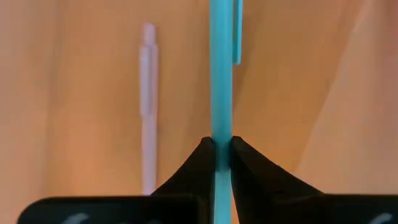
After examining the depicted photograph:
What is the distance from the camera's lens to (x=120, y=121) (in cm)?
14.3

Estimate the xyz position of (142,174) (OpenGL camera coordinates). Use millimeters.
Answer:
(-36, -40, -153)

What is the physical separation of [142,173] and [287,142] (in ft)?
0.310

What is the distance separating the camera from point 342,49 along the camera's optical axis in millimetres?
133

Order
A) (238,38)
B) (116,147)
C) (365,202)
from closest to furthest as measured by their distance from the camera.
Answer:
(365,202) < (238,38) < (116,147)

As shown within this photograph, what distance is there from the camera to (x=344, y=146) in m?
0.152

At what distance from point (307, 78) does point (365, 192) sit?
3.73 inches

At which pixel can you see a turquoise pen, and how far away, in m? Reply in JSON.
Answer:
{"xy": [220, 54], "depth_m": 0.090}

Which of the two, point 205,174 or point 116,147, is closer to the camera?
point 205,174

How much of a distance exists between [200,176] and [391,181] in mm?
163

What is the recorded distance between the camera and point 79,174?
6.01 inches

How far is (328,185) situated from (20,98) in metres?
0.201

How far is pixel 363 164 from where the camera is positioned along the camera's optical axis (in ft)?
0.512

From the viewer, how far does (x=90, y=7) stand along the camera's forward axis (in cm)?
12.2

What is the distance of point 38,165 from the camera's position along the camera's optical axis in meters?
0.151

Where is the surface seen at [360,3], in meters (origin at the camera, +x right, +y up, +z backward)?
(0.088, 0.059, -0.126)

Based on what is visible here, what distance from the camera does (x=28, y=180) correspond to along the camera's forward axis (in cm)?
15.4

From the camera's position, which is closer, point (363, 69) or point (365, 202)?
point (365, 202)
